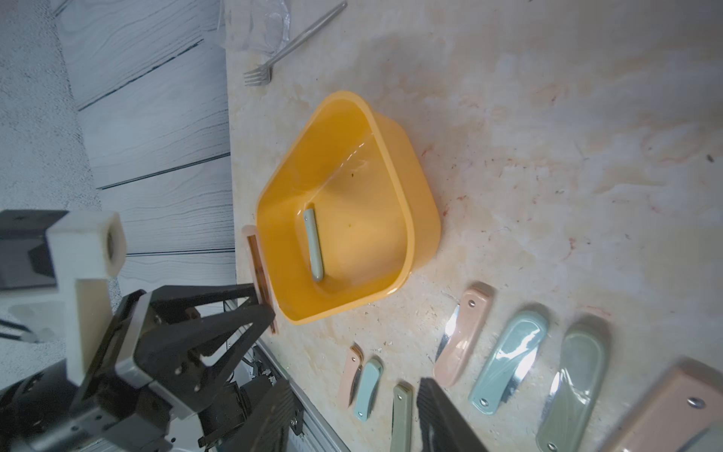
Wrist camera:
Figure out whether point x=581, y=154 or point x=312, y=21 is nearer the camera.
Point x=581, y=154.
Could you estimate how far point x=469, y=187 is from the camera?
About 20.7 cm.
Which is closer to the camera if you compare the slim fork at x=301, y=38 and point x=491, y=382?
Point x=491, y=382.
